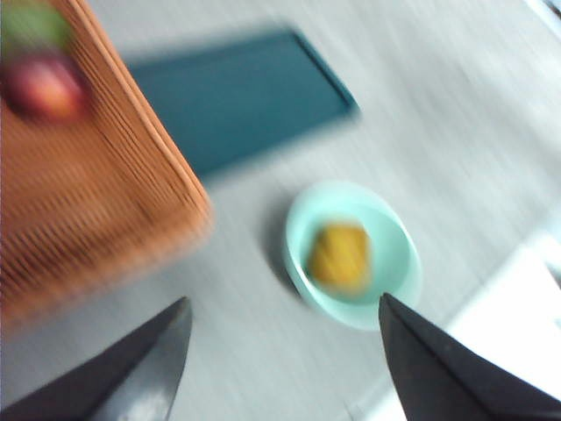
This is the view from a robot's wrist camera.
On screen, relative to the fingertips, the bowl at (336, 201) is higher.
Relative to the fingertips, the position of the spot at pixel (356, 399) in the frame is lower.
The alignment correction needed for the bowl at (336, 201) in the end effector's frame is 1.9 inches right and 2.3 inches down.
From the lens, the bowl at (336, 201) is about 15.5 inches away.
